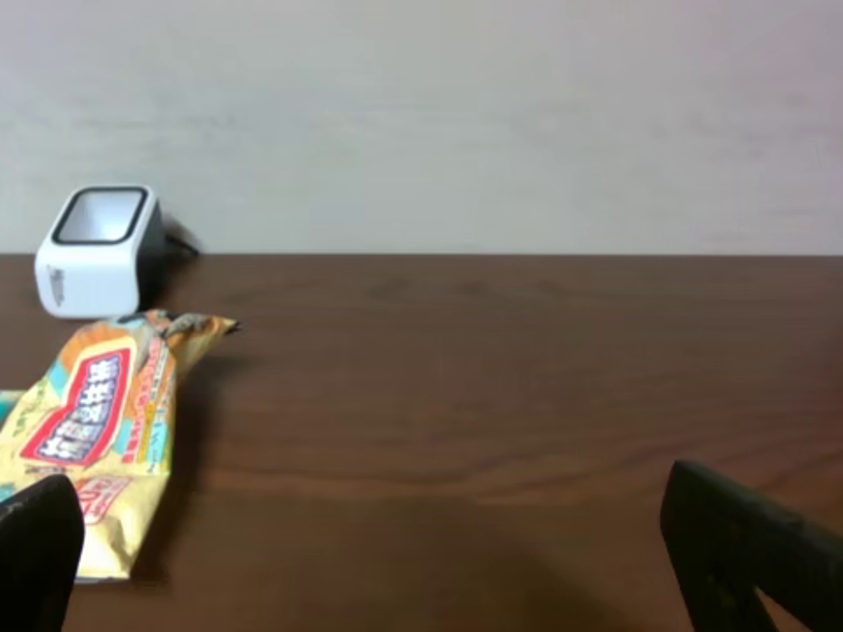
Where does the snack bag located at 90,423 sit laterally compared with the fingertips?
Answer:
15.6 cm left
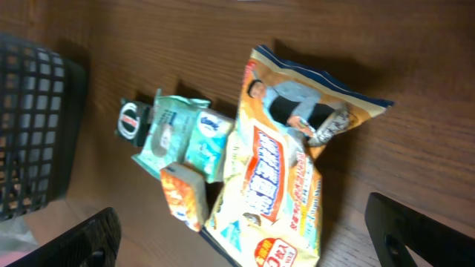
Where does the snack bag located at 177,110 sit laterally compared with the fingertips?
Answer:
7.4 cm left
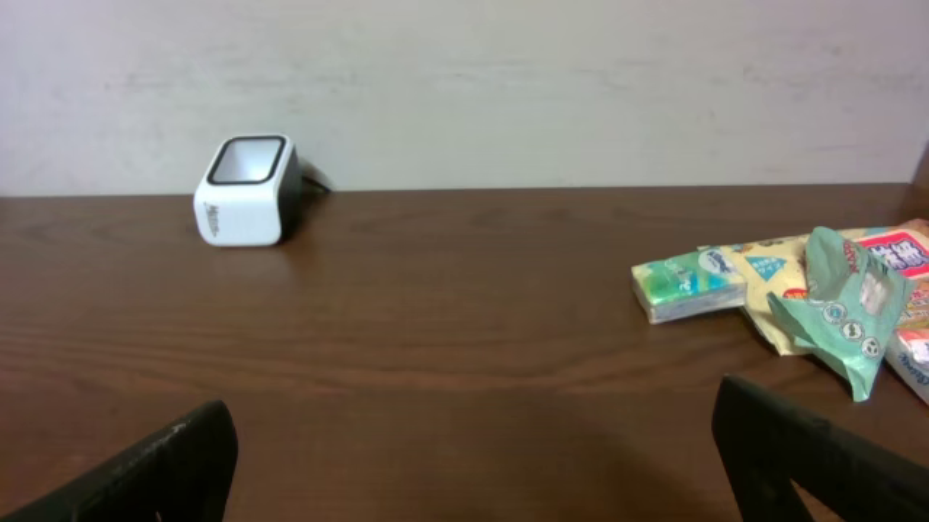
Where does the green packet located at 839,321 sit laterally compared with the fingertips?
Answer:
25.8 cm right
